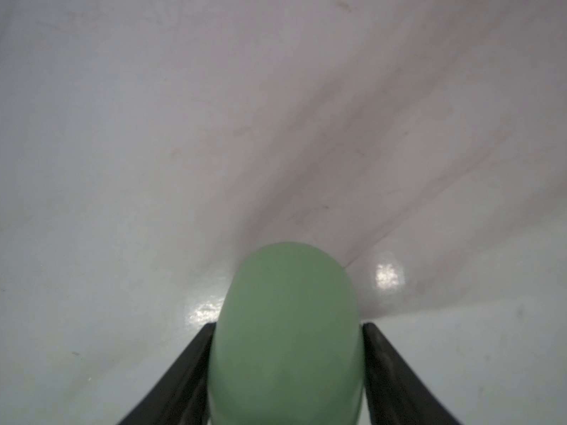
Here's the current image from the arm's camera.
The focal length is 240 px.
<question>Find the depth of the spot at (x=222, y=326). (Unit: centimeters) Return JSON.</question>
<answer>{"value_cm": 8}</answer>
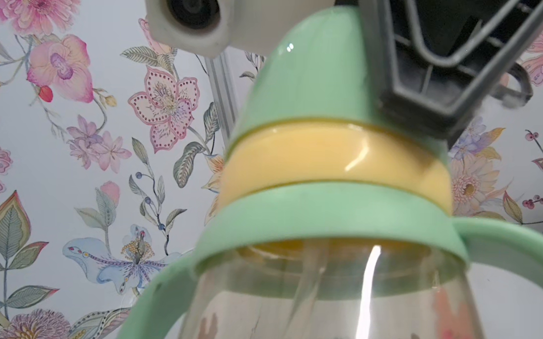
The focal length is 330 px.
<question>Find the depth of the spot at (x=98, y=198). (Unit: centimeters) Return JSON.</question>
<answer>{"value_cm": 62}</answer>
